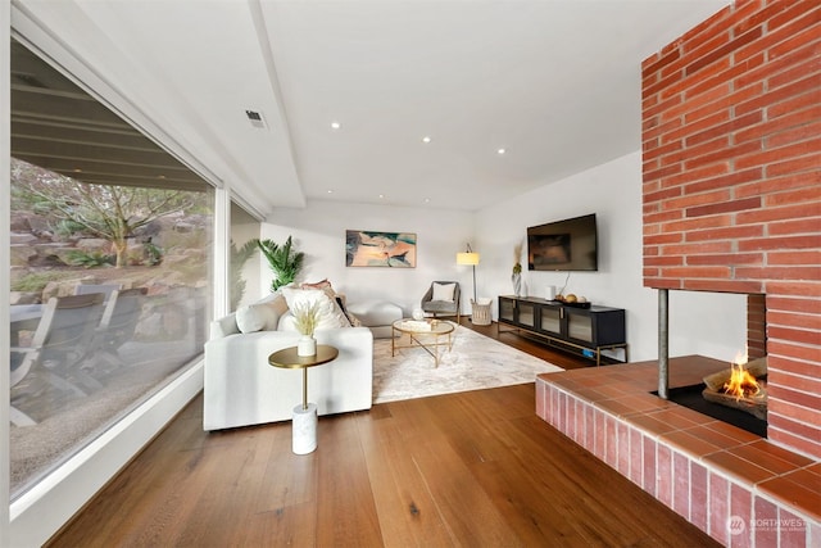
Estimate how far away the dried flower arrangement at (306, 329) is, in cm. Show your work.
Edge pixels: (306, 302), (306, 357)
Real size ~ 34.5 cm
Size in the image = 357 - 302 = 55 px
Focal length ~ 290 px
Depth = focal length * real size / size in the image = 290 * 34.5 / 55 = 181.9 cm
